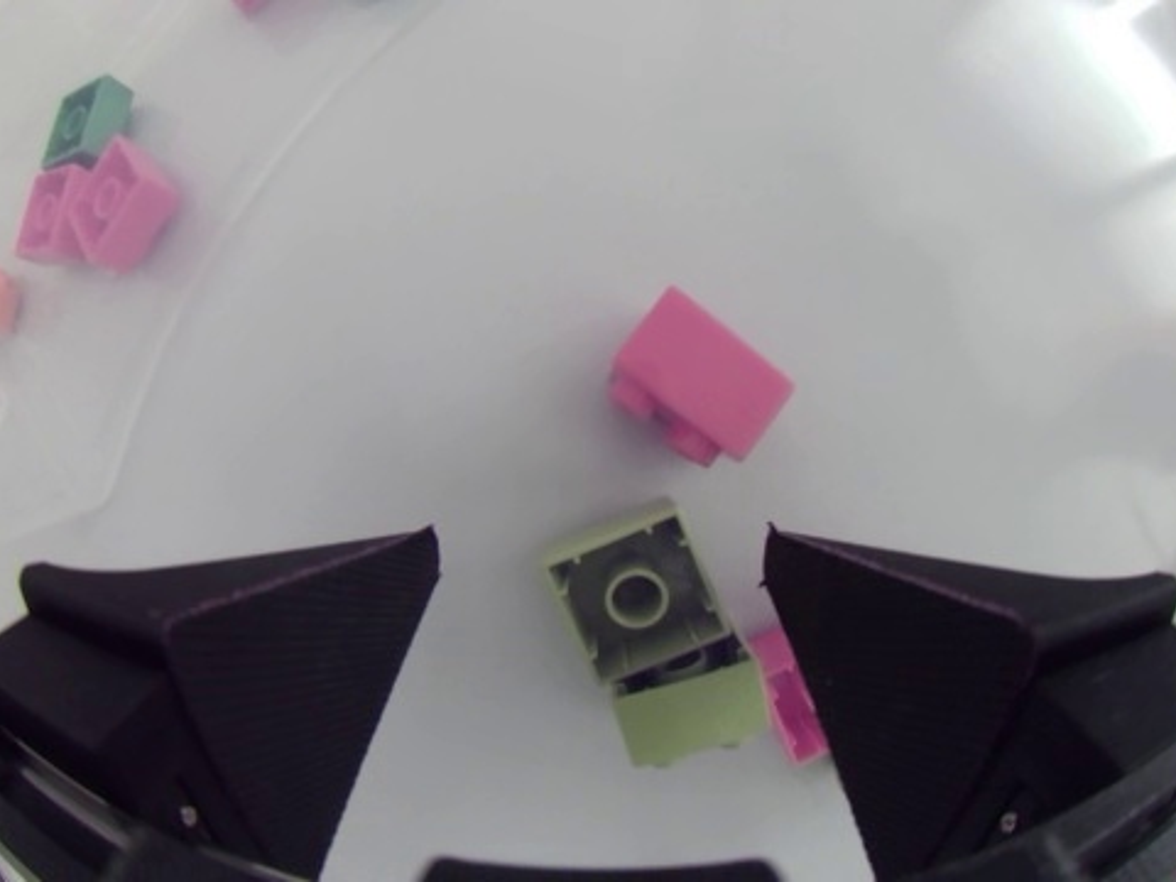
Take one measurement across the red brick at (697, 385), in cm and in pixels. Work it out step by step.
Actual size: about 3.1 cm
Edge pixels: (632, 334), (761, 436)
Size in the image = sqrt((761 - 632)^2 + (436 - 334)^2) = 164 px
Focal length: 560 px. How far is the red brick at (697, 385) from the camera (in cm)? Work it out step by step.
Depth = focal length * actual size / size in the image = 560 * 3.1 / 164 = 10.6 cm
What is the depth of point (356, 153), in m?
0.134
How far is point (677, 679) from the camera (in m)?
0.104
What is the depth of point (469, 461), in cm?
13.2
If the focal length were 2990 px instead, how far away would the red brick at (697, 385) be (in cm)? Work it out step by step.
Depth = focal length * actual size / size in the image = 2990 * 3.1 / 164 = 56.5 cm
